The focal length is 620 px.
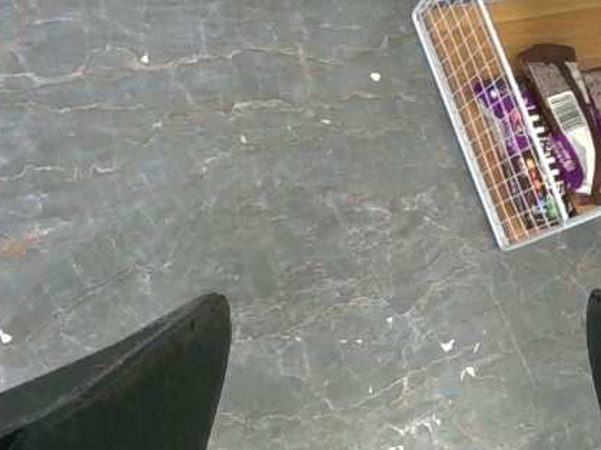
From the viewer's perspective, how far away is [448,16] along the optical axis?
470 millimetres

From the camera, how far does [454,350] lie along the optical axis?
0.42 m

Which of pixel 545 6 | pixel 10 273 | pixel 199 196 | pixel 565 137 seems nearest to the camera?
pixel 10 273

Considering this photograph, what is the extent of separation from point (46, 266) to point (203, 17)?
7.50 inches

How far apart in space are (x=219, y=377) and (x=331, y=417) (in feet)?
0.87

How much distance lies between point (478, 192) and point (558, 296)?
103 mm

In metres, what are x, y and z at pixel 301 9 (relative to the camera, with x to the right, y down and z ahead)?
(0.002, -0.157, 0.456)

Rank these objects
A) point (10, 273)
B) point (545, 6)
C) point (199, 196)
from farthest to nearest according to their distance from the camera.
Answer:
1. point (545, 6)
2. point (199, 196)
3. point (10, 273)

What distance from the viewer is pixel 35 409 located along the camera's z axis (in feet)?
0.29

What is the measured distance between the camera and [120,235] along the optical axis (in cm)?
39.4

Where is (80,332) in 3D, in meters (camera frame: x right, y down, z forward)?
(-0.122, 0.061, 0.378)

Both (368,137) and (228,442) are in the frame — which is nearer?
(228,442)

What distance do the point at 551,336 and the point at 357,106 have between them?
0.739 ft

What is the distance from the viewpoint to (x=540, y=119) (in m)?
0.44

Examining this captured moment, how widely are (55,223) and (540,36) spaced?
385mm

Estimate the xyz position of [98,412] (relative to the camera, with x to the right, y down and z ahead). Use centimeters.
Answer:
(-2.8, 2.6, 9.3)

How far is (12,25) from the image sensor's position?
0.41 meters

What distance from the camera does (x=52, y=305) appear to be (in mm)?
378

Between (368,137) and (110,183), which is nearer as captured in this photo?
(110,183)

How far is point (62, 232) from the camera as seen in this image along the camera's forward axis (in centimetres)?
38.8

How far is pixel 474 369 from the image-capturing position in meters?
0.42

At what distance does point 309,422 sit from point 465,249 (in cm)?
16.4

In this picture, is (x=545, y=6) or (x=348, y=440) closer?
(x=348, y=440)
